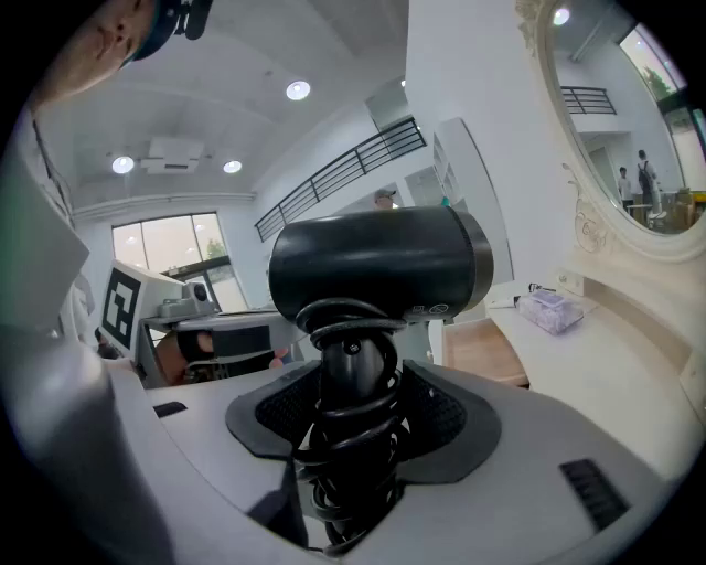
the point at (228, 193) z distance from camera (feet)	14
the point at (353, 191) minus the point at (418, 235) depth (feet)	12
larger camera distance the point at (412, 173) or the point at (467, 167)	point at (412, 173)
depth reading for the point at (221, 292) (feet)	14
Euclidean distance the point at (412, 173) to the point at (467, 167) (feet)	8
